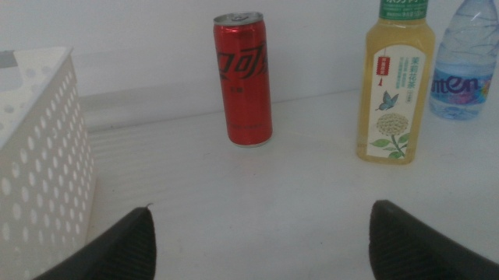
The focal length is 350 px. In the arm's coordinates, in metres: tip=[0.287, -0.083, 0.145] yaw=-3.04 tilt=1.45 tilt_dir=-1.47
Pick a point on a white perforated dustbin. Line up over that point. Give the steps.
White perforated dustbin: pixel (35, 156)
Spot straight below the gripper: below the image
Gap right in the image ≈ -0.140 m
Gap up in the image ≈ 0.103 m
Image right, in the arm's axes = (cos(yaw), sin(yaw)) = (cos(-3.04), sin(-3.04)) = (-0.995, -0.101)
Image up, in the arm's axes = (-sin(yaw), cos(yaw)) = (0.101, -0.995)
Move = gap right × image right + gap up × image up = -0.140 × (-0.995, -0.101) + 0.103 × (0.101, -0.995) = (0.150, -0.088) m
New position = tip + move = (0.287, -0.083) + (0.150, -0.088) = (0.437, -0.171) m
Length of the move = √(0.150² + (-0.088)²) = 0.174 m
Lined up already (within 0.02 m)? 0.174 ≥ 0.02, so no
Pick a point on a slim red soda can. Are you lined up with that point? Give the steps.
Slim red soda can: pixel (243, 78)
Spot straight below the gripper: below the image
Gap right in the image ≈ -0.010 m
Gap up in the image ≈ 0.267 m
Image right, in the arm's axes = (cos(yaw), sin(yaw)) = (cos(-3.04), sin(-3.04)) = (-0.995, -0.101)
Image up, in the arm's axes = (-sin(yaw), cos(yaw)) = (0.101, -0.995)
Move = gap right × image right + gap up × image up = -0.010 × (-0.995, -0.101) + 0.267 × (0.101, -0.995) = (0.037, -0.265) m
New position = tip + move = (0.287, -0.083) + (0.037, -0.265) = (0.324, -0.348) m
Length of the move = √(0.037² + (-0.265)²) = 0.268 m
Lined up (within 0.02 m)? 0.268 ≥ 0.02, so no
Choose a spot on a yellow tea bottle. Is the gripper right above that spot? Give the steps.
Yellow tea bottle: pixel (395, 87)
Spot straight below the gripper: below the image
Gap right in the image ≈ 0.131 m
Gap up in the image ≈ 0.221 m
Image right, in the arm's axes = (cos(yaw), sin(yaw)) = (cos(-3.04), sin(-3.04)) = (-0.995, -0.101)
Image up, in the arm's axes = (-sin(yaw), cos(yaw)) = (0.101, -0.995)
Move = gap right × image right + gap up × image up = 0.131 × (-0.995, -0.101) + 0.221 × (0.101, -0.995) = (-0.108, -0.233) m
New position = tip + move = (0.287, -0.083) + (-0.108, -0.233) = (0.179, -0.316) m
Length of the move = √((-0.108)² + (-0.233)²) = 0.257 m
Lined up (within 0.02 m)? 0.257 ≥ 0.02, so no
